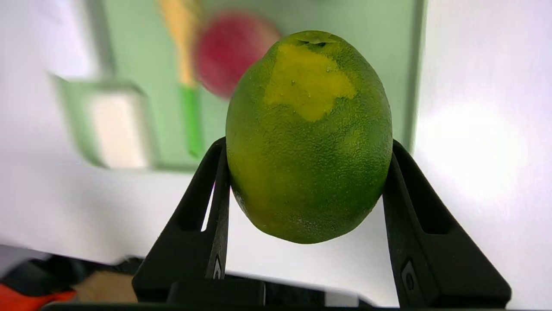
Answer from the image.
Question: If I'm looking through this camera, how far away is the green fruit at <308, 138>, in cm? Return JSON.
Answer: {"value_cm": 9.2}

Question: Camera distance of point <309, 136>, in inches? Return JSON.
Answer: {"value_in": 3.6}

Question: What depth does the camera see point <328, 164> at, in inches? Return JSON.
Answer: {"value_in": 3.6}

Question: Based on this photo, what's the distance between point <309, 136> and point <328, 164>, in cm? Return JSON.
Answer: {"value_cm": 1.1}

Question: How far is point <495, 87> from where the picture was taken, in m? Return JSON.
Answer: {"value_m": 0.221}

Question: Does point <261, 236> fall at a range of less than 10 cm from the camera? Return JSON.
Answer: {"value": false}

